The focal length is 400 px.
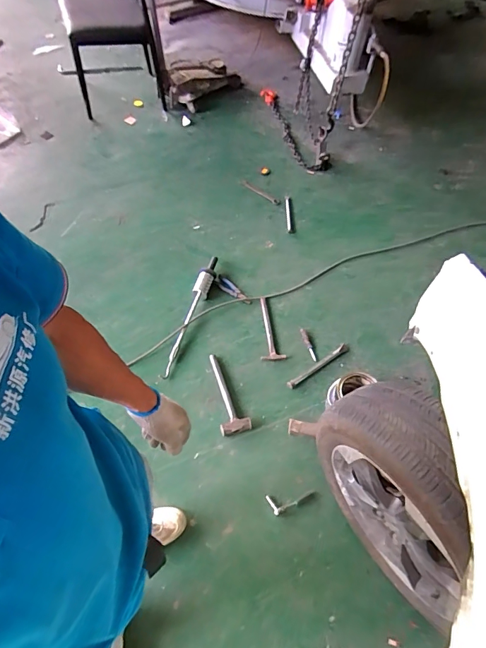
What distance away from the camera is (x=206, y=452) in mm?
1461

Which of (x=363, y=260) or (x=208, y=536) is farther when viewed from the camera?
(x=363, y=260)

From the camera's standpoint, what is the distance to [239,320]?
171.4 centimetres

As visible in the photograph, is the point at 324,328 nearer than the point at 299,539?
No

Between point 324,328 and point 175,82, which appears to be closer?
point 324,328

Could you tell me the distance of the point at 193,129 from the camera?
2.286 metres

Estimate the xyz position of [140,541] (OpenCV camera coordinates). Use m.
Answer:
(-0.112, 0.237, 0.441)

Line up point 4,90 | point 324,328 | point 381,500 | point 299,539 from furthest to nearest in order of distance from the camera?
point 4,90, point 324,328, point 299,539, point 381,500

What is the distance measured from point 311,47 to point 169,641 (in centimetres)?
260.3

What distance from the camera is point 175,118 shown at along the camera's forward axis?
2.298 meters

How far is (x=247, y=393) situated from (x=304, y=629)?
0.745m

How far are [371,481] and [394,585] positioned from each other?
0.422 metres

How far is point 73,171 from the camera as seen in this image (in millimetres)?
2031

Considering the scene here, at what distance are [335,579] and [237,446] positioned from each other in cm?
51.0

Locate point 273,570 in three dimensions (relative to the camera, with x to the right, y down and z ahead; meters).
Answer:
(0.092, 0.755, 1.235)

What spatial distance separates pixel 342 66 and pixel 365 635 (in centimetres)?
228.2

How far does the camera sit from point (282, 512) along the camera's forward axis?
133.9cm

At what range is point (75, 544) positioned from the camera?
1.038 ft

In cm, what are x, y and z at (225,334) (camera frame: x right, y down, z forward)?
(-7.2, 4.2, 167.0)

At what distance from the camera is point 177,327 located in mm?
1693

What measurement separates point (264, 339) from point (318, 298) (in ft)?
1.100

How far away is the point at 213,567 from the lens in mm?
1236

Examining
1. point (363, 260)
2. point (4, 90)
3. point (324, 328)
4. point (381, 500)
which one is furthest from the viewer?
point (4, 90)
